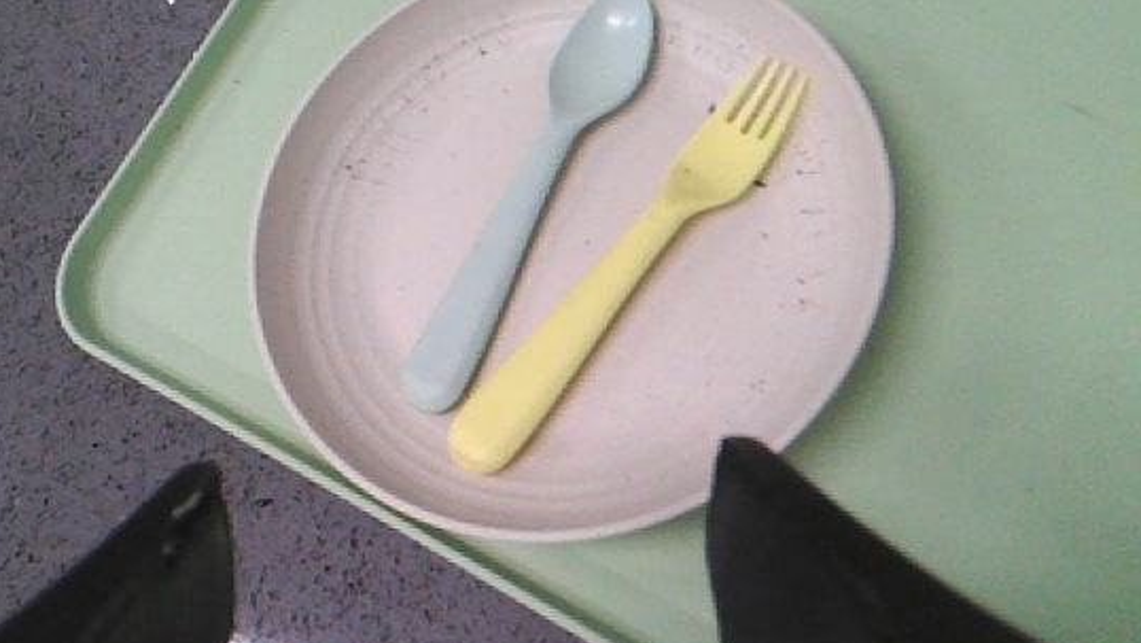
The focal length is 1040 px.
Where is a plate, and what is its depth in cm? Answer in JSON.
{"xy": [745, 329], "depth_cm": 31.6}
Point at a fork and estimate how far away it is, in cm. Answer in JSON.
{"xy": [730, 149], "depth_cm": 33.5}
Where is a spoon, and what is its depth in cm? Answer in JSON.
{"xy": [599, 71], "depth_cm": 35.3}
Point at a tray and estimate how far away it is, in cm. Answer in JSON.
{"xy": [976, 436], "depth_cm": 28.5}
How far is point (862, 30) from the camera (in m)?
0.343
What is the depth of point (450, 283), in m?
0.348
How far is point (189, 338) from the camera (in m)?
0.367
